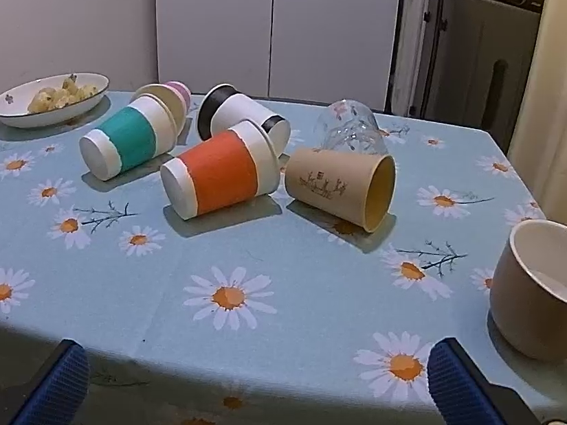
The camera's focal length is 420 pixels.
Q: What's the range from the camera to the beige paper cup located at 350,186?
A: It's roughly 34.5 centimeters from the lens.
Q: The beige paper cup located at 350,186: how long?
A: About 10.2 centimeters.
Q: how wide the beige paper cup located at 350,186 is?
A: About 5.6 centimeters, judging by the image.
